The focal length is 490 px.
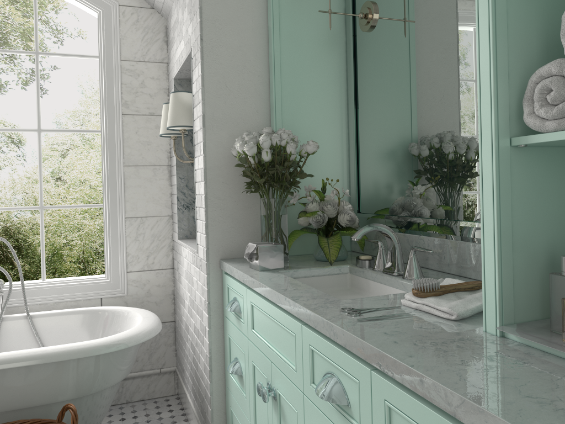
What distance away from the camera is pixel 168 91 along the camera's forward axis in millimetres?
3564

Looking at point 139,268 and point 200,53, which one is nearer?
point 200,53

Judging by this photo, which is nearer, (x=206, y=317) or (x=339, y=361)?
(x=339, y=361)

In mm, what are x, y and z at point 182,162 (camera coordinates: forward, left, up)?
(3115, 634, 187)

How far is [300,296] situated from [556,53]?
3.24ft

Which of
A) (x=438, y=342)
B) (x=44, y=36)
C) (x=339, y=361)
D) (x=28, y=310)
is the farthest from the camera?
(x=44, y=36)

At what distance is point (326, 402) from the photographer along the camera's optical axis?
1.32 m

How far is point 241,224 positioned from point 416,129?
985 millimetres

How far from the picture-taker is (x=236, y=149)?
2293mm

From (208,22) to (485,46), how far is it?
1.65 m

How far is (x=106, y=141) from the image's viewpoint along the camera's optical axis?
3.41 metres

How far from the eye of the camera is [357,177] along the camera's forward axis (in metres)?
2.58

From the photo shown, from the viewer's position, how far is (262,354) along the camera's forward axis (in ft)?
6.09

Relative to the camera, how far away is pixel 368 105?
2.47 meters

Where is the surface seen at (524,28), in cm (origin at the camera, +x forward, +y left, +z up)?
(114, -57, 38)

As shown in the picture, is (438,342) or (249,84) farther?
(249,84)

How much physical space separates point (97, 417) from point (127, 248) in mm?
1170

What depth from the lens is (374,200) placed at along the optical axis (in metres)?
2.44

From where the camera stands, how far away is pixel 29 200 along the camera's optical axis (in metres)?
7.81

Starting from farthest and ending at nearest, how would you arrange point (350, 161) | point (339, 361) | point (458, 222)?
point (350, 161), point (458, 222), point (339, 361)

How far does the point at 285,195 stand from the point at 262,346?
760mm

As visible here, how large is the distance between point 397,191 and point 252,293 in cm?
82

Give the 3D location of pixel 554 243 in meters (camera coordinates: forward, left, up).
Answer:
(1.17, -0.65, -0.12)
